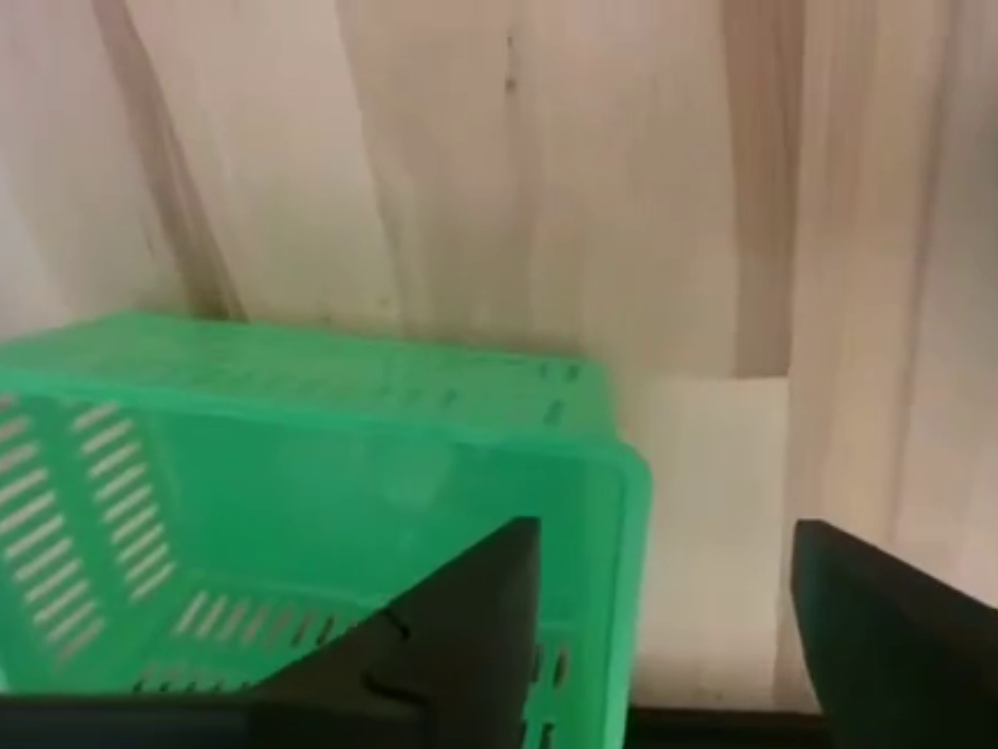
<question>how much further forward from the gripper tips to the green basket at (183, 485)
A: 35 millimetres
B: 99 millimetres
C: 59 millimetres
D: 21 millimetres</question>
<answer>B</answer>
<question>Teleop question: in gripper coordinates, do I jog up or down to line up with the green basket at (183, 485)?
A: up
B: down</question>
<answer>B</answer>
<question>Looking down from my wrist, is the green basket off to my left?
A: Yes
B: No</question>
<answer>A</answer>
